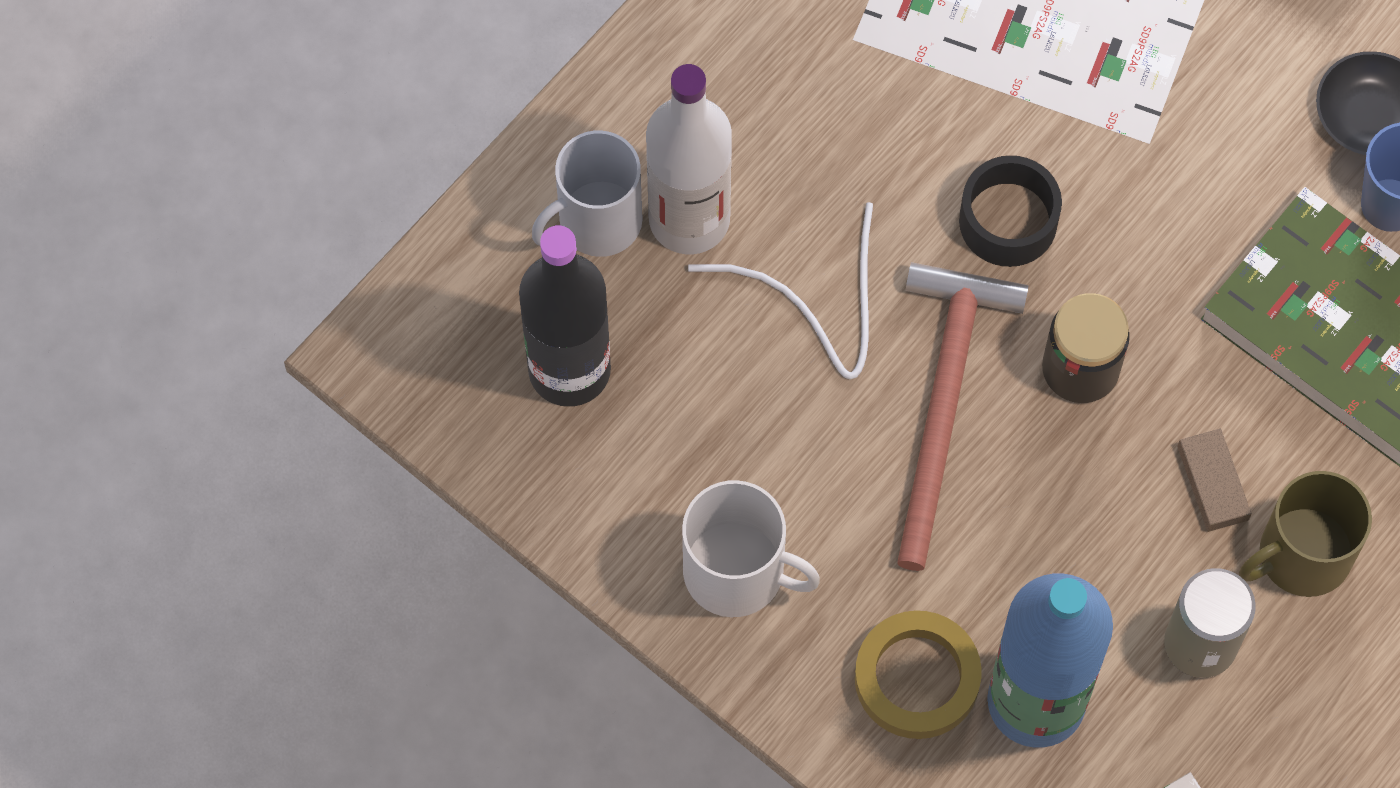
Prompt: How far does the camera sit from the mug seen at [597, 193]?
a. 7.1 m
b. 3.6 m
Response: b

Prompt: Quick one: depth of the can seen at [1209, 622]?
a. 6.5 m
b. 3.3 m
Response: b

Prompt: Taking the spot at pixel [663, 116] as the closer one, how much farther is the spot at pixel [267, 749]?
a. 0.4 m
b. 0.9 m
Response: b

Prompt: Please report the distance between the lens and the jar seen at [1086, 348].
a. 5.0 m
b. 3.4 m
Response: b

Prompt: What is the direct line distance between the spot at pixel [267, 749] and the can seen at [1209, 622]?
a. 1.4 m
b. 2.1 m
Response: a

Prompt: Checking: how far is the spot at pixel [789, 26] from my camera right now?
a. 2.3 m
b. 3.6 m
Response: b

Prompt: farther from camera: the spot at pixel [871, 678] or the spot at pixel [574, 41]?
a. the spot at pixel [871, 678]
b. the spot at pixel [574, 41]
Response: b

